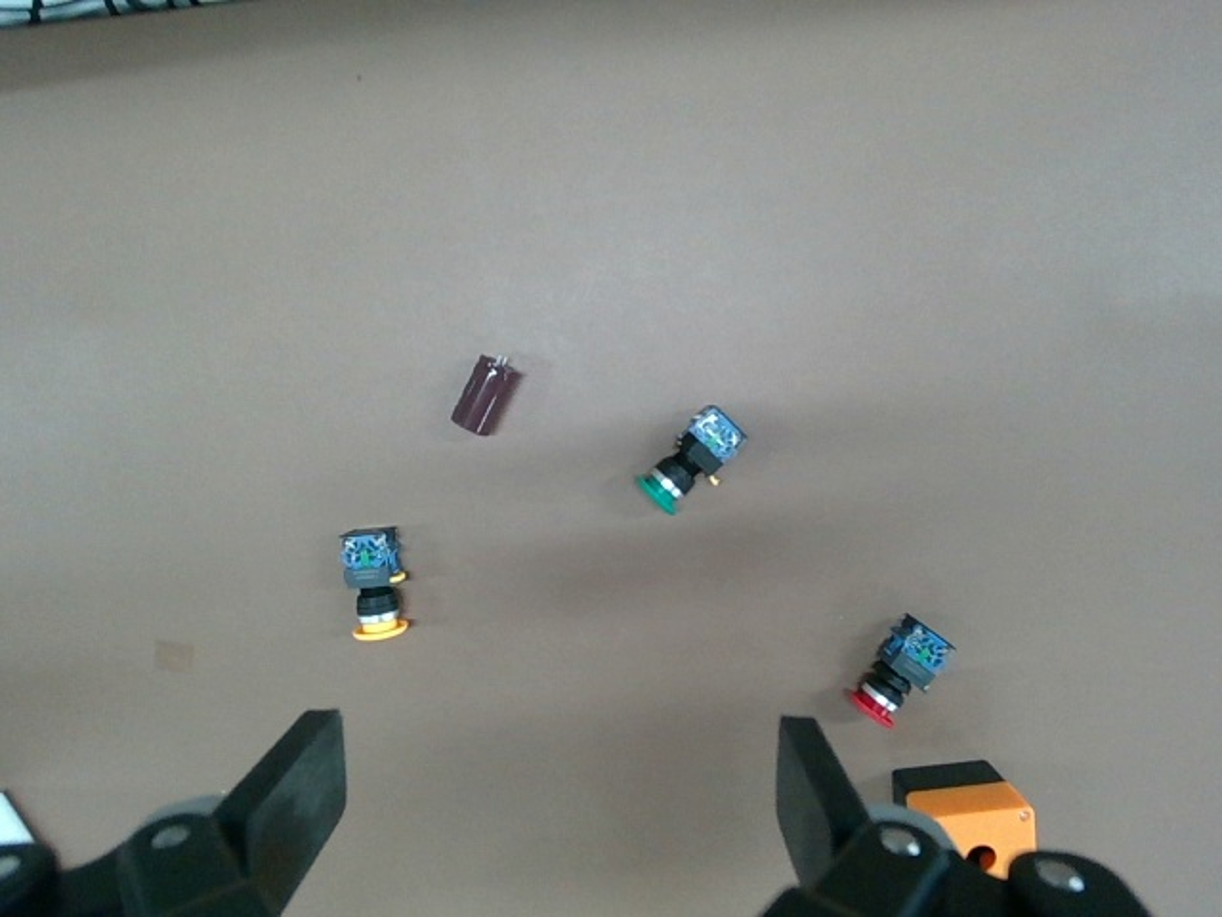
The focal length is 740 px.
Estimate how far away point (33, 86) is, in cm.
51.2
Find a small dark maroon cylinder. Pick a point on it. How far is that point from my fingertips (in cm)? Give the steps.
Where the fingertips would meet: at (567, 730), depth ≈ 16.4 cm
Small dark maroon cylinder: at (493, 381), depth ≈ 51.0 cm
Ahead = object depth - fingertip depth = 51.0 - 16.4 = 34.6 cm
Right of the fingertips ≈ -7.4 cm
Down from the fingertips ≈ -11.5 cm
Straight-line distance = sqrt(ahead^2 + right^2 + down^2) = sqrt(34.6^2 + (-7.4)^2 + (-11.5)^2) = 37.2 cm
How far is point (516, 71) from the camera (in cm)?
50.7
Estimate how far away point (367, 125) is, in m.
0.513
